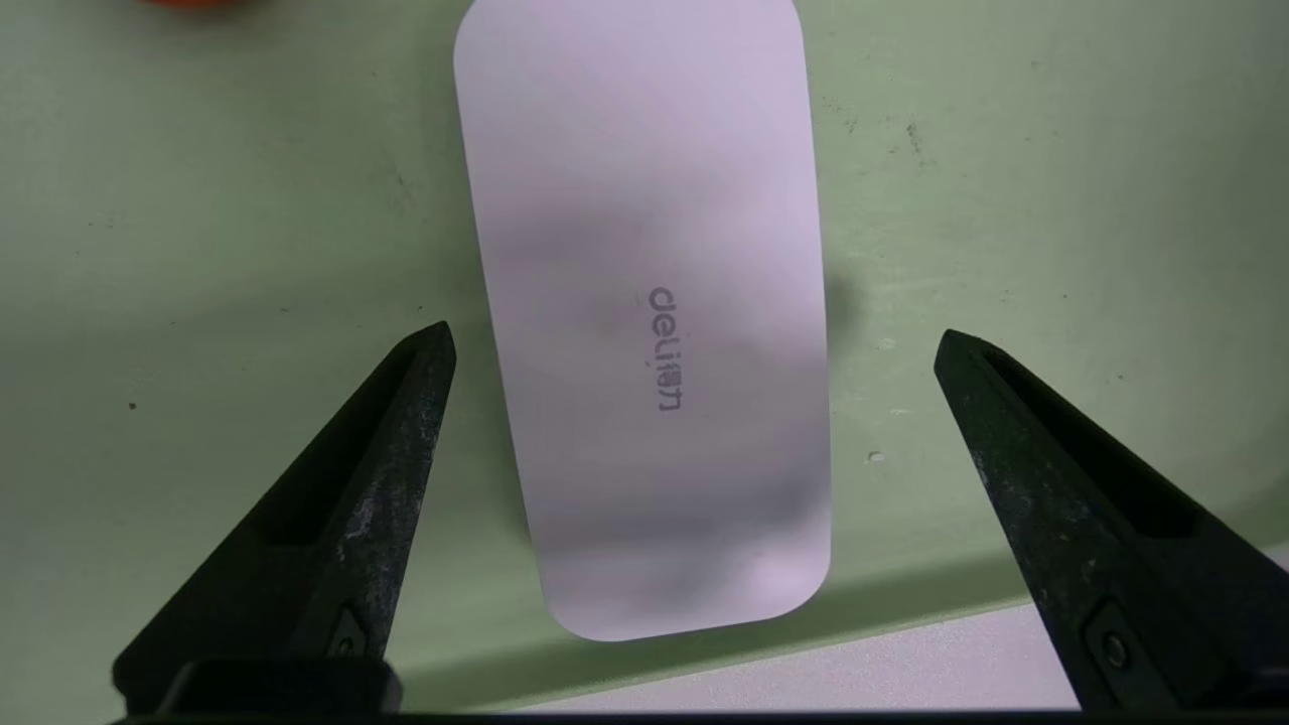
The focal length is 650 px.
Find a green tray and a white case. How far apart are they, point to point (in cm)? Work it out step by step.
Green tray: at (202, 253), depth ≈ 13.6 cm
White case: at (645, 312), depth ≈ 11.5 cm
Gap across the image ≈ 9.5 cm
Depth gap = 13.6 − 11.5 = 2.1 cm
Straight-line distance = √(gap across the image² + depth gap²) = √(9.5² + 2.1²) = 9.7 cm
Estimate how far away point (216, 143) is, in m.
0.132
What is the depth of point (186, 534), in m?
0.150
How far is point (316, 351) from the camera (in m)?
0.143
